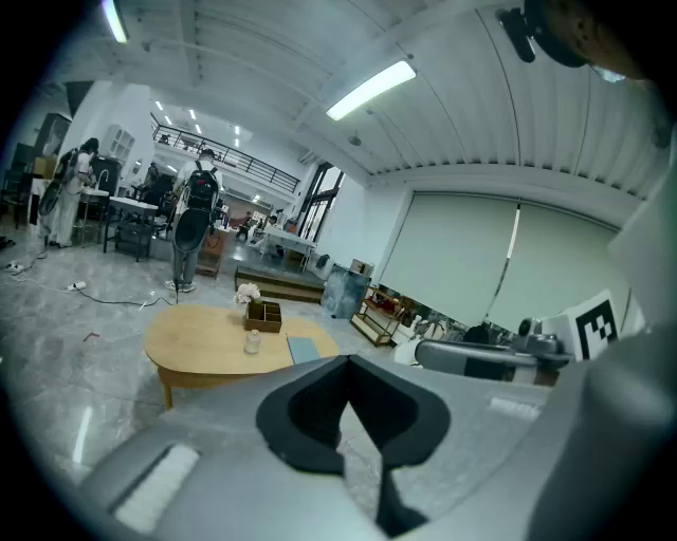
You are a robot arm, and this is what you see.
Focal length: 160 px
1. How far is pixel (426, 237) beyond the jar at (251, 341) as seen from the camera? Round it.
around 159cm
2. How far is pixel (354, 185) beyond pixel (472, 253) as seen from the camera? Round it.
around 173cm
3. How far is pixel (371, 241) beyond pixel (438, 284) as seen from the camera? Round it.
around 80cm
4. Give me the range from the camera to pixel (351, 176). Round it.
around 290cm
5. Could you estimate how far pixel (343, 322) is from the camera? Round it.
around 233cm
